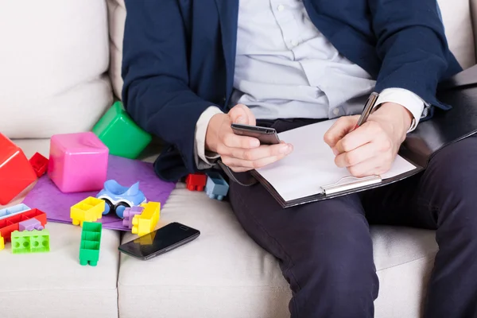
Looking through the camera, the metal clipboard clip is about 1.65 m away.
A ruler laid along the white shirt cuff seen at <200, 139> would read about 0.11 m.
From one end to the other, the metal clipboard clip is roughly 0.10 m.
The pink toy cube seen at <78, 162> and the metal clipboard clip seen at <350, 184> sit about 0.53 m from each other.
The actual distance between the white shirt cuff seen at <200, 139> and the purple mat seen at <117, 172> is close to 0.25 m.
